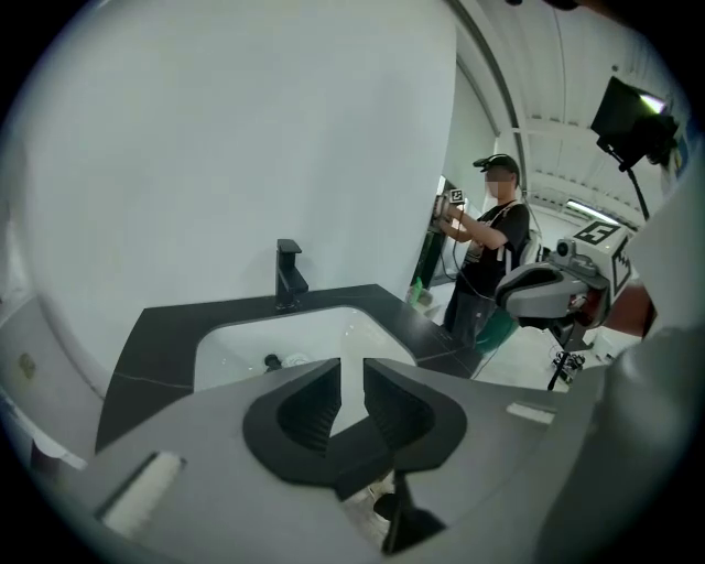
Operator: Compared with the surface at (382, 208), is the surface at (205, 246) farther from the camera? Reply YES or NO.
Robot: NO
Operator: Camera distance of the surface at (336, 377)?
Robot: ~9.8 cm
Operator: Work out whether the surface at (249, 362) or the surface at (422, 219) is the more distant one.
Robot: the surface at (422, 219)
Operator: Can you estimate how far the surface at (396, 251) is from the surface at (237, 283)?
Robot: ~59.8 cm
